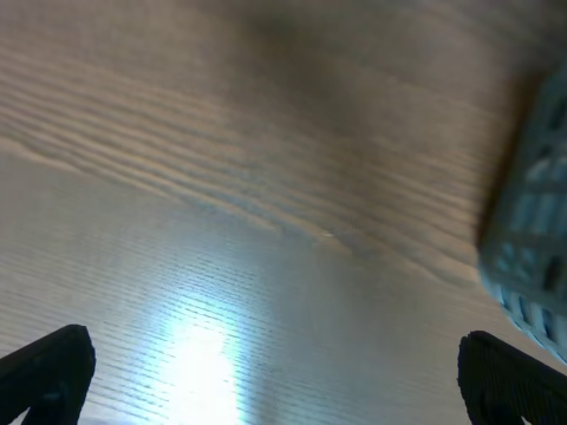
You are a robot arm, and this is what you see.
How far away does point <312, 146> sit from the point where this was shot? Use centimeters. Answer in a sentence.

I'd say 30.2 cm.

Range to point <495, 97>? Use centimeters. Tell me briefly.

31.0 cm, roughly.

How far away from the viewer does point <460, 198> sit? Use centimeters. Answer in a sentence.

I'd say 31.3 cm.

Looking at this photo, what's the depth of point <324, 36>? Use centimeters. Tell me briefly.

About 29.6 cm from the camera.

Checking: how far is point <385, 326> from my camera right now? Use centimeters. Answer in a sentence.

I'd estimate 31.7 cm.

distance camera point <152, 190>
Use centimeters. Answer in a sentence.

The camera is 29.5 cm from point <152, 190>.

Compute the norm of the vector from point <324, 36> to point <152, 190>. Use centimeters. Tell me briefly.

Around 17.9 cm, point to point.

